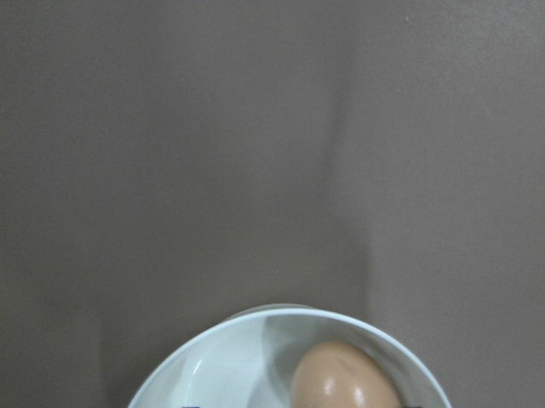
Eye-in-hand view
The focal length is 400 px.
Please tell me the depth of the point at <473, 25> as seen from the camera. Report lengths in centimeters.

17.7 centimeters

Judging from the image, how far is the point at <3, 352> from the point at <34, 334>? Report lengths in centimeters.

1.6 centimeters

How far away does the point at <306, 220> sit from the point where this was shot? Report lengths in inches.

7.0 inches

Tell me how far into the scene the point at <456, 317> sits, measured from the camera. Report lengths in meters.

0.182 meters

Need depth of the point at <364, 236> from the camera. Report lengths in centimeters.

17.9 centimeters

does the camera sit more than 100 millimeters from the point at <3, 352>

yes

